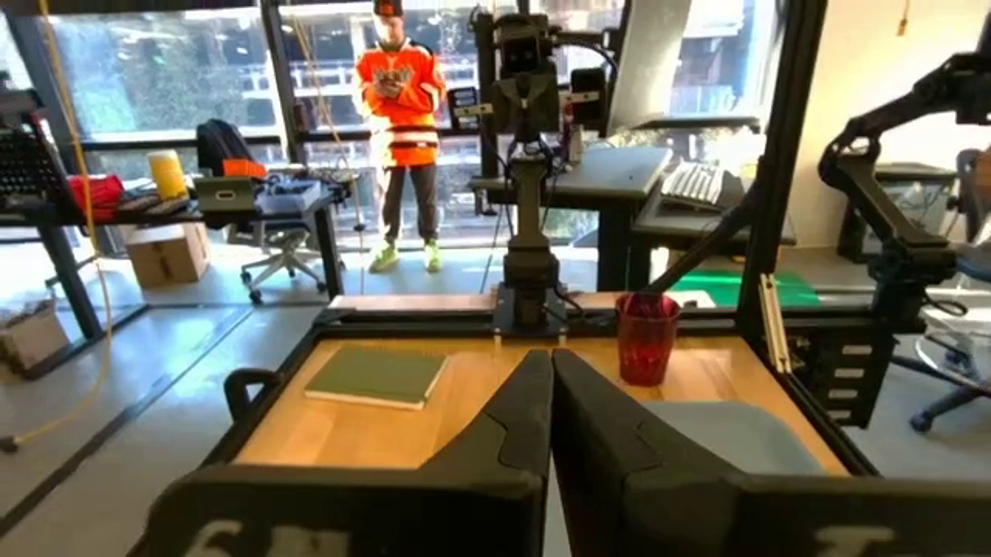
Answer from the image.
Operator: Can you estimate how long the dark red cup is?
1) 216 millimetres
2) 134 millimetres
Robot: 2) 134 millimetres
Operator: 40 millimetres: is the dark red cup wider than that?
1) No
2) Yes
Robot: 2) Yes
